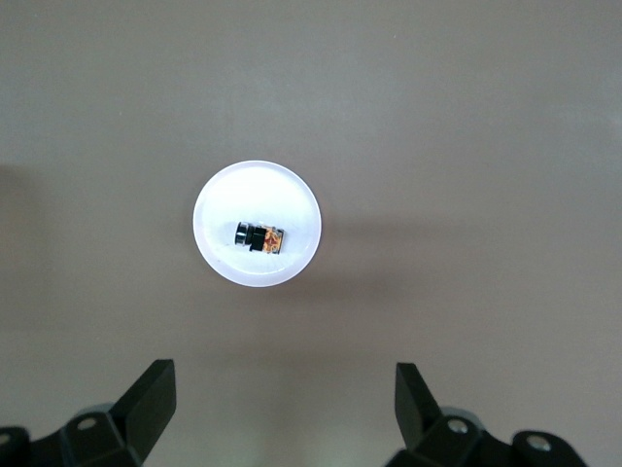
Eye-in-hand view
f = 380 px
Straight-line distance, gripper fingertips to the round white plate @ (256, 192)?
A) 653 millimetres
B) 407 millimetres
B) 407 millimetres
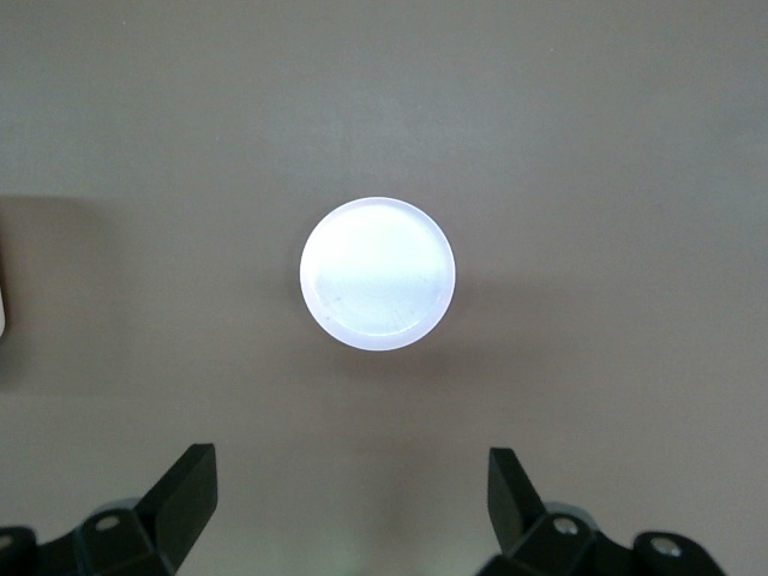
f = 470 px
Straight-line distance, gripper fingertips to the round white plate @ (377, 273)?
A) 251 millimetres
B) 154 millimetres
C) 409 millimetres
C) 409 millimetres
